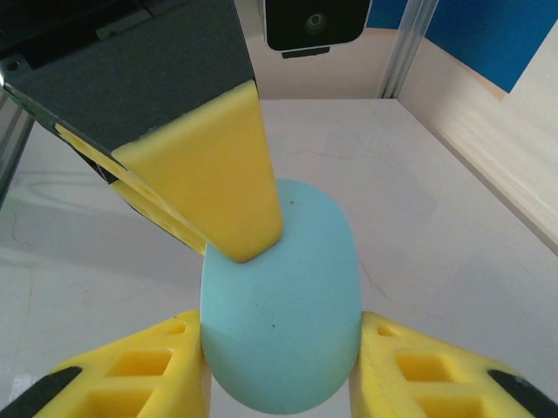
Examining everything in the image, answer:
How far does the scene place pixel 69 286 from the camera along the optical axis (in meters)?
0.35

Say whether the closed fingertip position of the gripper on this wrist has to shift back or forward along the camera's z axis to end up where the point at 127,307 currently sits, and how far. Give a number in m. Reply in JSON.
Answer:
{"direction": "forward", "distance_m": 0.245}

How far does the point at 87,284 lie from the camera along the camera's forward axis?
1.152ft

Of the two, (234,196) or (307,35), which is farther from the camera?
(307,35)

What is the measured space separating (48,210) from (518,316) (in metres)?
0.57

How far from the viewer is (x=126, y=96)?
6.3cm

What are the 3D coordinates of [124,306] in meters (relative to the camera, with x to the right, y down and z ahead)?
(-0.153, 0.098, 0.340)

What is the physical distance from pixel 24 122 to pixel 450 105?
2.448 feet

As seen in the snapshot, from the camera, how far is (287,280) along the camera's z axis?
0.08 m

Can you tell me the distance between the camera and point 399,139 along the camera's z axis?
25.47 inches

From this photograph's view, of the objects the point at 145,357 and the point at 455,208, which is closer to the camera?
the point at 145,357

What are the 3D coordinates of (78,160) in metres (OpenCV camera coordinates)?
(-0.285, -0.069, 0.486)

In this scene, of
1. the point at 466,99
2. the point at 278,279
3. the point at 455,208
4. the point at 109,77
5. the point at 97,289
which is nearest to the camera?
the point at 109,77

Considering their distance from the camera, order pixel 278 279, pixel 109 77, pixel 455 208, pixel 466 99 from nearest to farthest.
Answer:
pixel 109 77, pixel 278 279, pixel 455 208, pixel 466 99

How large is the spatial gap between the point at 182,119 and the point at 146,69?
11 millimetres

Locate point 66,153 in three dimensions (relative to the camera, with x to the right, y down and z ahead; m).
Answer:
(-0.306, -0.081, 0.494)

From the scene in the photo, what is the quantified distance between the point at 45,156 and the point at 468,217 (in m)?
0.62

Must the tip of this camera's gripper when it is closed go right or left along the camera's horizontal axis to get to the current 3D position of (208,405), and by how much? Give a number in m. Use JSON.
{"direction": "left", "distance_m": 0.018}

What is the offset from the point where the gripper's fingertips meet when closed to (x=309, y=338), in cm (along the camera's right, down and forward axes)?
(0.6, -0.4, -1.5)

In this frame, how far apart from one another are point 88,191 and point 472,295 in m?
0.50

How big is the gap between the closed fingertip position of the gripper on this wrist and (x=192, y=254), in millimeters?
318

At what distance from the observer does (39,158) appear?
479 millimetres

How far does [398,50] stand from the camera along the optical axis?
2.439 feet

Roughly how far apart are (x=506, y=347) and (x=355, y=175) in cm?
30.0

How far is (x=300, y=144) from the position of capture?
0.59m

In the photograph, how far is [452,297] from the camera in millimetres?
401

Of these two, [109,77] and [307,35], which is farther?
[307,35]
